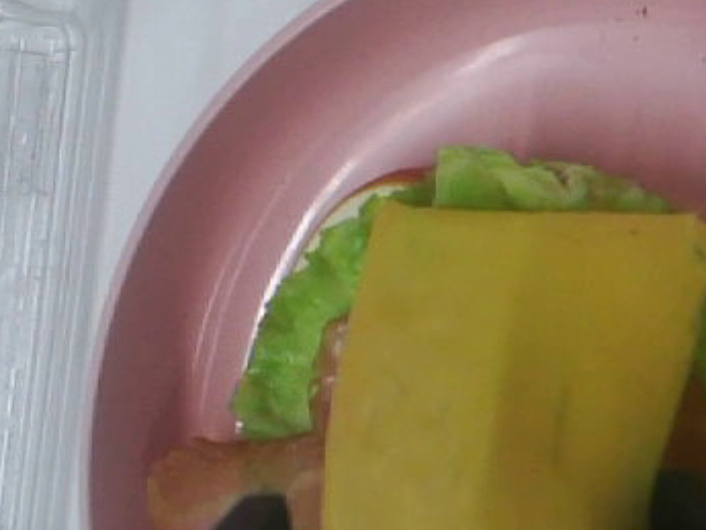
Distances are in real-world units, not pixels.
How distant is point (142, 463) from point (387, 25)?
106mm

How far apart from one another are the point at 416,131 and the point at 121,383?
0.271ft

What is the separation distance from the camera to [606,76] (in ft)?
0.617

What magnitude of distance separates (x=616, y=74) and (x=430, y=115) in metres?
0.039

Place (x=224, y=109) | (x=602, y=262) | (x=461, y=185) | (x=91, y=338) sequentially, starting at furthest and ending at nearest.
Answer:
(x=91, y=338) → (x=224, y=109) → (x=461, y=185) → (x=602, y=262)

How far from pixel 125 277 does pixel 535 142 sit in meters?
0.090

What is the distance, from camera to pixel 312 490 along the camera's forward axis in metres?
0.193

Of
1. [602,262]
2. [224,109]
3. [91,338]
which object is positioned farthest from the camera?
[91,338]

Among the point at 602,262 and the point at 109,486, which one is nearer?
the point at 602,262

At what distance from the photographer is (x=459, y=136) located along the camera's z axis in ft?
0.670

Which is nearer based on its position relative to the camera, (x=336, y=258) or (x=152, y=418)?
(x=336, y=258)

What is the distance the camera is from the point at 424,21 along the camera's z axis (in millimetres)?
197

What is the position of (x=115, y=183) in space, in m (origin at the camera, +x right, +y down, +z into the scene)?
(-0.060, -0.021, 0.270)

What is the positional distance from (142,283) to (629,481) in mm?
129

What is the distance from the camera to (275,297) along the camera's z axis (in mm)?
209

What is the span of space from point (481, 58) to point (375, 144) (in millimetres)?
29

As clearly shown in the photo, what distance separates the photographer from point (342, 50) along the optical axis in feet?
0.668

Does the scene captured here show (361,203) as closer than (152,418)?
Yes

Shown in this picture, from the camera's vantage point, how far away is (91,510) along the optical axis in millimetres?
220

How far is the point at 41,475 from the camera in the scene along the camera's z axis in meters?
0.277

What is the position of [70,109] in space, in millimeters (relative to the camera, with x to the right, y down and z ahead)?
(-73, -40, 276)

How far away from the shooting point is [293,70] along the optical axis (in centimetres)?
20.6

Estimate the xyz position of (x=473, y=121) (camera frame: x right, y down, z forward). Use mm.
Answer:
(24, -28, 202)
